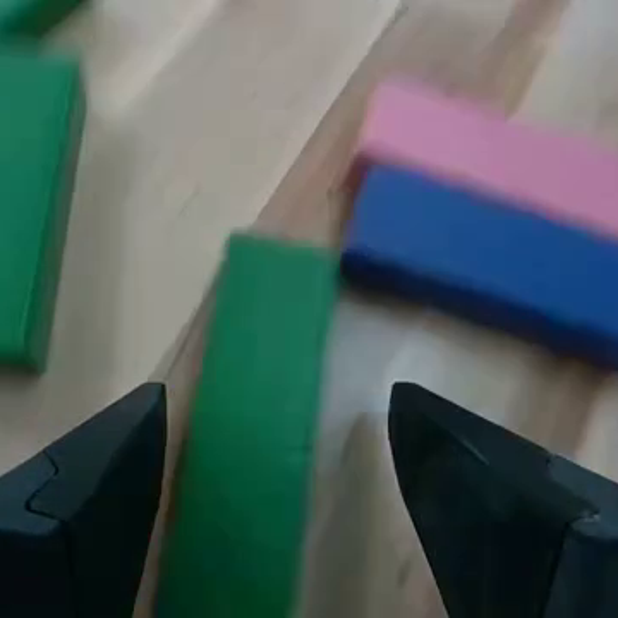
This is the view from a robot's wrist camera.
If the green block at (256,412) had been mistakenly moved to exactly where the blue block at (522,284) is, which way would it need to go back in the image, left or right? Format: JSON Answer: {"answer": "left"}
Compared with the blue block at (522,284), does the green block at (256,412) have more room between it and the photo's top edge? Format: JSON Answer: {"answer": "yes"}
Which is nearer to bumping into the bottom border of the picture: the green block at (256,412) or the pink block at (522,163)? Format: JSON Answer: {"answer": "the green block"}
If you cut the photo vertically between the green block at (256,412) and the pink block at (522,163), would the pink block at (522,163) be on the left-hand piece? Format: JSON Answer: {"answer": "no"}
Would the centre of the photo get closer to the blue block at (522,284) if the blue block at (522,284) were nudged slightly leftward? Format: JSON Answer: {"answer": "yes"}
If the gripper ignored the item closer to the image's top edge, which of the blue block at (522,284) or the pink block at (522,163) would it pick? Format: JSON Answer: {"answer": "the blue block"}
